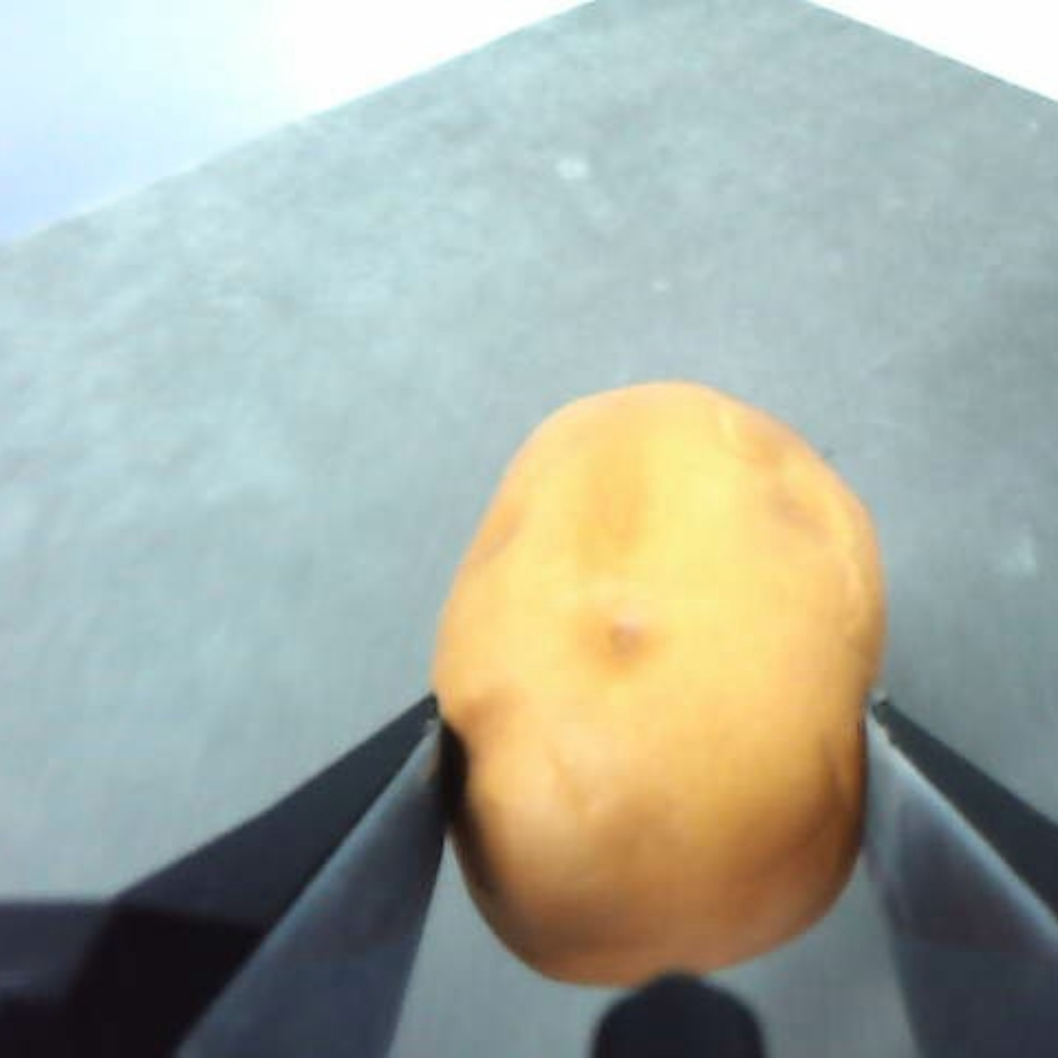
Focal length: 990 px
(1) Planning a pinch grasp on the potato at 660,633: how wide is it?
Solution: 53 millimeters.
